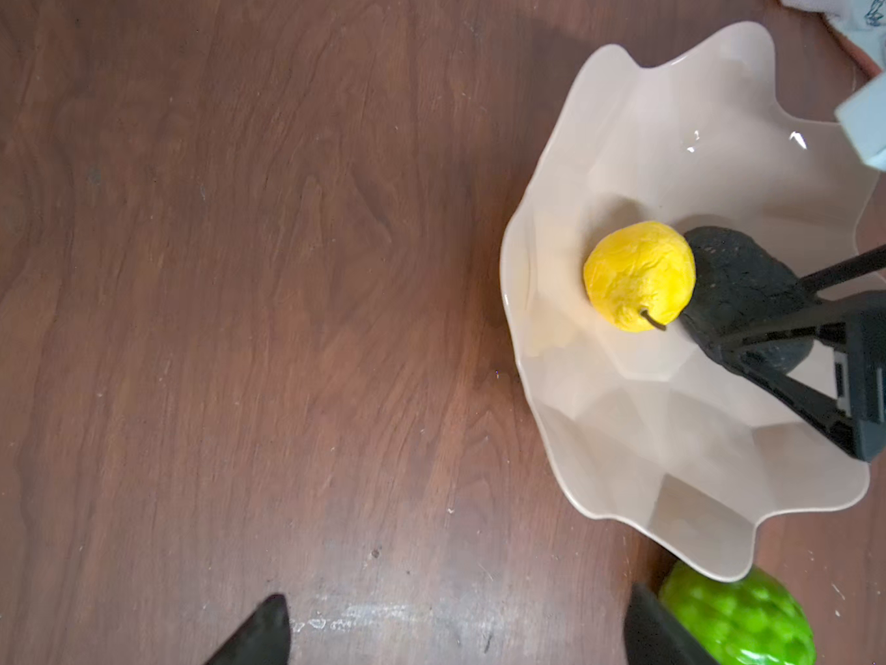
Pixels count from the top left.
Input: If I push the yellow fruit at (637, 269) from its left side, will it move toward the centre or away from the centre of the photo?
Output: Away from the centre.
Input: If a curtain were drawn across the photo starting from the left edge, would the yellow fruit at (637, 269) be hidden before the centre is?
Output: No.
